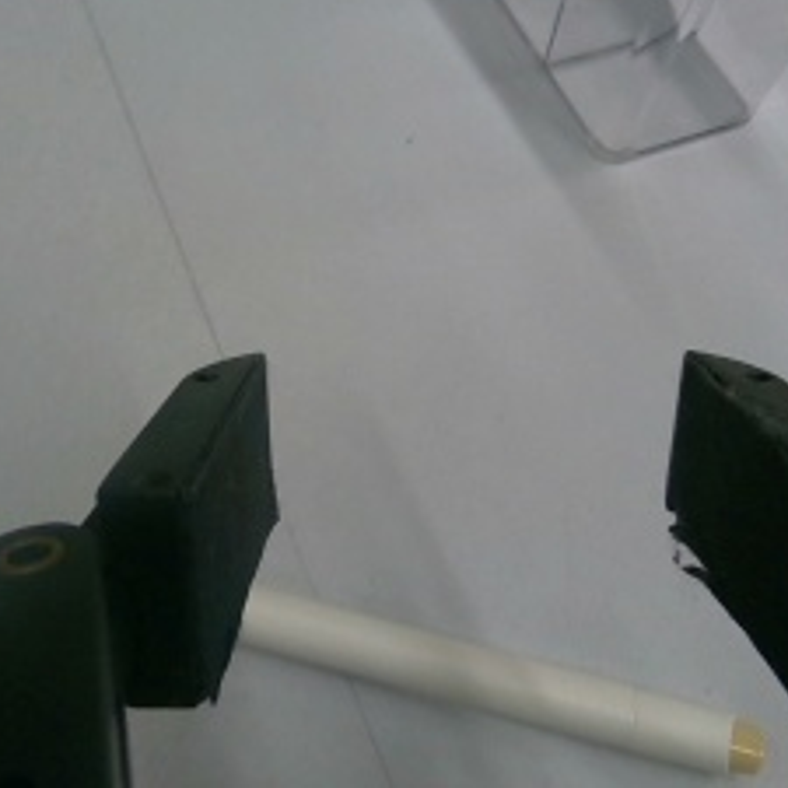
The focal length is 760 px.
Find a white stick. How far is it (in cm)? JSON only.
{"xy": [488, 674], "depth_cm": 17.3}
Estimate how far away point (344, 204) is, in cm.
22.5
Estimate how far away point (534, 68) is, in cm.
25.4
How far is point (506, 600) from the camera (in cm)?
18.1
